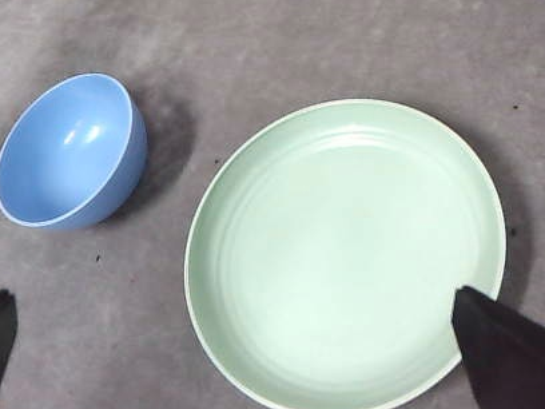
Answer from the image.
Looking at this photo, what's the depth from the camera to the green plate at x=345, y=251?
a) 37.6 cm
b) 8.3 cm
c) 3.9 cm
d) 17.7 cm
a
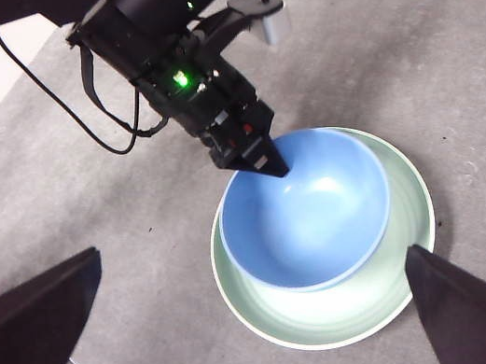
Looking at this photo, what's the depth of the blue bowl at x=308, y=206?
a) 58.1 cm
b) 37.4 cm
b
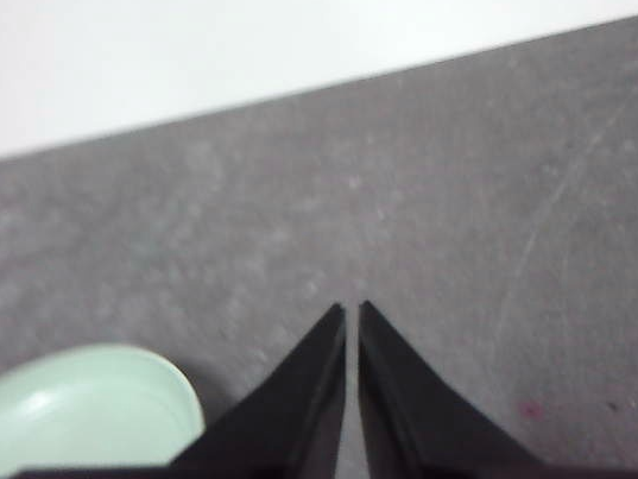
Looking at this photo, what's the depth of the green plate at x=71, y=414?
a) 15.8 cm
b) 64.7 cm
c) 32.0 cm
c
